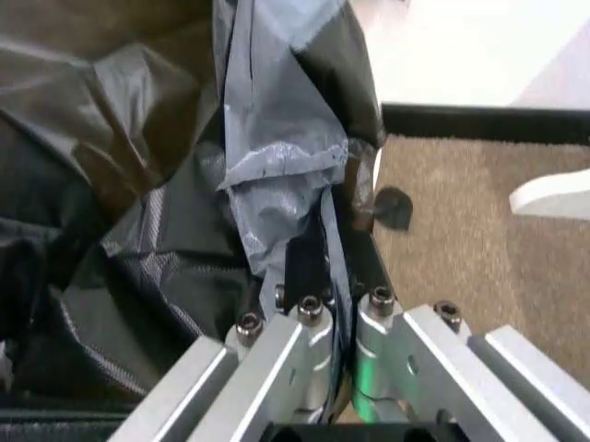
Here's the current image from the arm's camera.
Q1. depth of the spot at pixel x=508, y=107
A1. Roughly 476 mm.

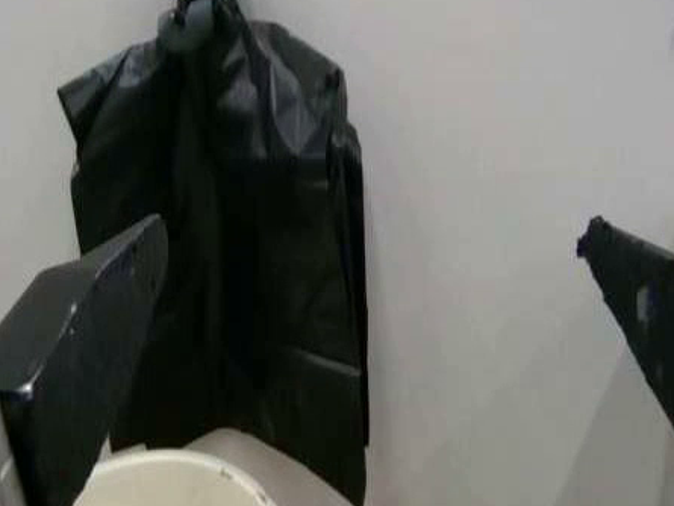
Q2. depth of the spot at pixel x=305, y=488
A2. Roughly 618 mm.

